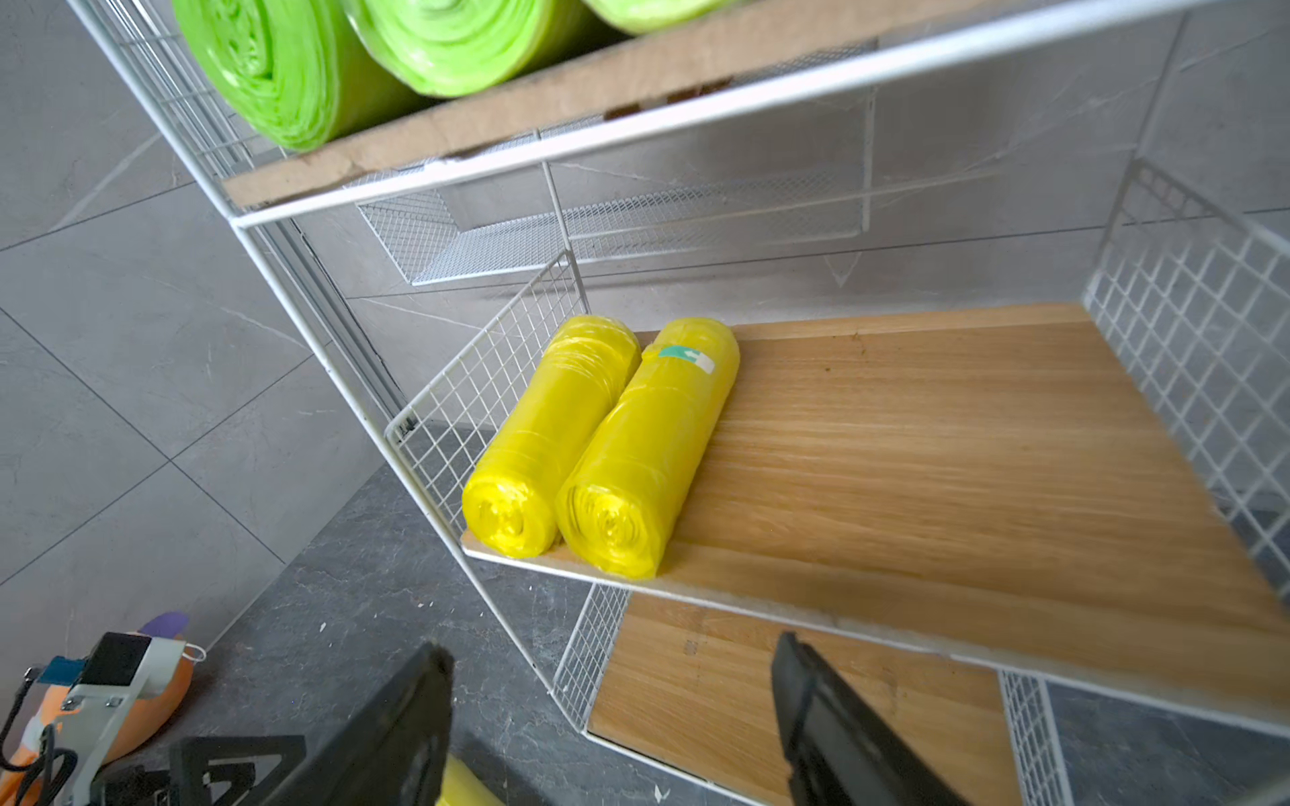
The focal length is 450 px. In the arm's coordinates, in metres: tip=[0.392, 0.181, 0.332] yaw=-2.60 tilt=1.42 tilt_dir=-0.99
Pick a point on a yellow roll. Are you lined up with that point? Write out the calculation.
Yellow roll: at (625, 491)
Where the gripper would land if lowered straight down: (679, 785)
Offset right in the picture ≈ -0.007 m
Offset up in the picture ≈ 0.072 m
Picture right, in the arm's axes = (cos(yaw), sin(yaw)) = (cos(-2.60), sin(-2.60)) = (-0.857, -0.516)
Picture up, in the arm's axes = (-sin(yaw), cos(yaw)) = (0.516, -0.857)
Move = offset right × picture right + offset up × picture up = -0.007 × (-0.857, -0.516) + 0.072 × (0.516, -0.857) = (0.043, -0.058) m
Goal = tip + move = (0.392, 0.181) + (0.043, -0.058) = (0.435, 0.123) m
Length of the move = √(0.043² + (-0.058)²) = 0.072 m
Lined up (within 0.02 m)? 0.072 ≥ 0.02, so no
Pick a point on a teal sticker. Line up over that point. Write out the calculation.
Teal sticker: at (687, 354)
Where the gripper would land if lowered straight down: (679, 785)
Offset right in the picture ≈ 0.026 m
Offset up in the picture ≈ 0.149 m
Picture right, in the arm's axes = (cos(yaw), sin(yaw)) = (cos(-2.60), sin(-2.60)) = (-0.857, -0.516)
Picture up, in the arm's axes = (-sin(yaw), cos(yaw)) = (0.516, -0.857)
Move = offset right × picture right + offset up × picture up = 0.026 × (-0.857, -0.516) + 0.149 × (0.516, -0.857) = (0.055, -0.141) m
Goal = tip + move = (0.392, 0.181) + (0.055, -0.141) = (0.447, 0.040) m
Length of the move = √(0.055² + (-0.141)²) = 0.151 m
Lined up before the move (within 0.02 m)? 0.151 ≥ 0.02, so no
